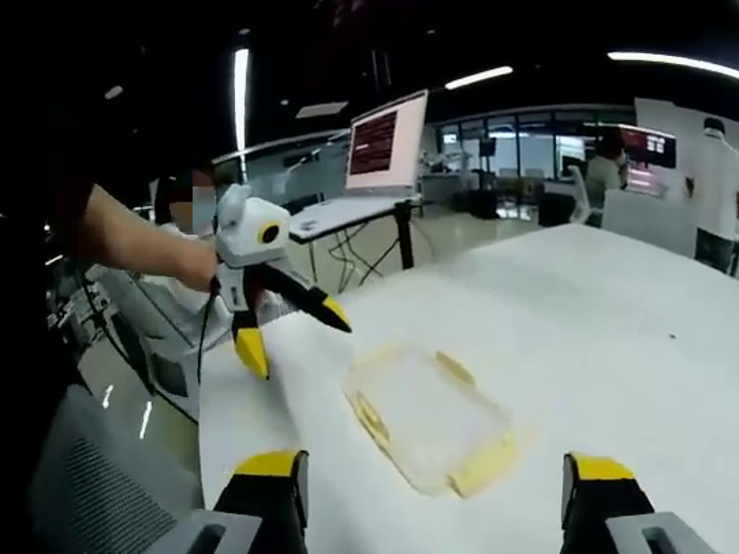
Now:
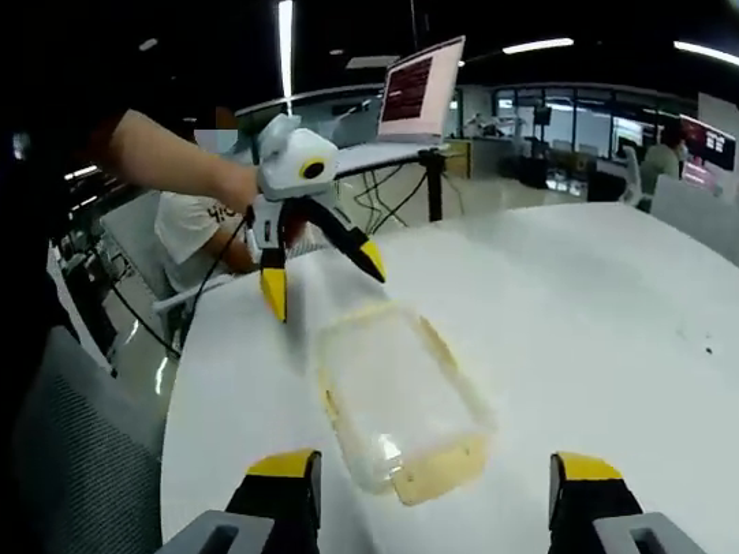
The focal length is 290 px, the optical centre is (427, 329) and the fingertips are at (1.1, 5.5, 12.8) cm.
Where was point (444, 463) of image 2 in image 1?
[488, 457]
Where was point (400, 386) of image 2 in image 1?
[432, 405]
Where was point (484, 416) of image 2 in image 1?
[509, 417]
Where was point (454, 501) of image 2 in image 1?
[504, 486]
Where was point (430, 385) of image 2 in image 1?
[458, 400]
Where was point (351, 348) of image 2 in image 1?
[378, 381]
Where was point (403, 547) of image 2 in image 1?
[467, 537]
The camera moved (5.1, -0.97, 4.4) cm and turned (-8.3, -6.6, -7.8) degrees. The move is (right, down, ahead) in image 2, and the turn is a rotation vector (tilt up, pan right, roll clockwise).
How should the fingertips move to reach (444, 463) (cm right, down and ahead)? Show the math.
In image 1: (488, 457)
Lens distortion: small
Without the rotation = (488, 457) rotated by (8.3, 6.6, 7.8) degrees = (505, 421)
Shift in x = 505 - 444 = 61 px
Pixels from centre = 505 - 427 = 78 px
Depth = (focal length * move right - pixels from centre * move ahead) / shift = (290 * 5.1 - 78 * 4.4) / 61 = (1479 - 343.2) / 61 = 1135.8 / 61 = 18.6 cm
Right of the camera ~ 1.2 cm
Down from the camera ~ 9.3 cm
From the fingertips = (right, down, depth) - fingertips = (1.2, 9.3, 18.6) - (1.1, 5.5, 12.8) = (0.1, 3.8, 5.8) cm
Would closing now pinch that exact spot? no
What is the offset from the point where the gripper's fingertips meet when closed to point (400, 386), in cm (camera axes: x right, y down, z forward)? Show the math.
In image 1: (432, 405)
Lens distortion: small
Without the rotation = (432, 405) rotated by (8.3, 6.6, 7.8) degrees = (458, 364)
Shift in x = 458 - 400 = 58 px
Pixels from centre = 458 - 427 = 31 px
Depth = (focal length * move right - pixels from centre * move ahead) / shift = (290 * 5.1 - 31 * 4.4) / 58 = (1479 - 136.4) / 58 = 1342.6 / 58 = 23.1 cm
Right of the camera ~ -2.1 cm
Down from the camera ~ 4.7 cm
From the fingertips = (right, down, depth) - fingertips = (-2.1, 4.7, 23.1) - (1.1, 5.5, 12.8) = (-3.2, -0.8, 10.3) cm
Would closing now pinch that exact spot? no
